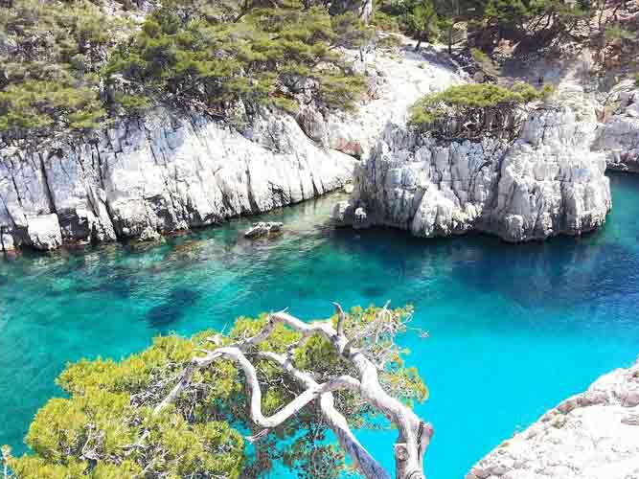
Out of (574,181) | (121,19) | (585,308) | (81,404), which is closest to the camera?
(81,404)

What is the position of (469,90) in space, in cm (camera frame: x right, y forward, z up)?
(1066, 3265, 1055)

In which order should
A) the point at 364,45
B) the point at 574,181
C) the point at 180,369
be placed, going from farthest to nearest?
the point at 364,45 → the point at 574,181 → the point at 180,369

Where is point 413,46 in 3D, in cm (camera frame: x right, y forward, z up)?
(1246, 6124, 2557)

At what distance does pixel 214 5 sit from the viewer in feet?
140

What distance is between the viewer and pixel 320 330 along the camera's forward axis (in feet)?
34.8

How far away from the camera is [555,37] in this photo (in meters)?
59.3

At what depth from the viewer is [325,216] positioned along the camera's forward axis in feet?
121

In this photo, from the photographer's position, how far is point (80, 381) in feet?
35.3

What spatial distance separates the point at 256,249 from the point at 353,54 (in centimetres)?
3293

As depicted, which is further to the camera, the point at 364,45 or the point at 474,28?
the point at 474,28

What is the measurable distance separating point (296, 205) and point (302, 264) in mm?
11367

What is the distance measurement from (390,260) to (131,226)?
1823cm

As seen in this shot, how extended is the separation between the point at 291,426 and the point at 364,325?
3213 millimetres

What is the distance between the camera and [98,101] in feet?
113

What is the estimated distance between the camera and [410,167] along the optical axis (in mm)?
31838

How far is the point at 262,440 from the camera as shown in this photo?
11.1m

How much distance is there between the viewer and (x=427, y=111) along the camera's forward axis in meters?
33.6

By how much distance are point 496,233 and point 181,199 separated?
2258 cm

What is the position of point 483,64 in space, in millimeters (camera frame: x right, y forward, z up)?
(20405, 57345, 21759)

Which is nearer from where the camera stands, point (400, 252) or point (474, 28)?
point (400, 252)

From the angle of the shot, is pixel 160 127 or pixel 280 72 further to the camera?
pixel 280 72

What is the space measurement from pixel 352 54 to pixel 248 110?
20.2 metres
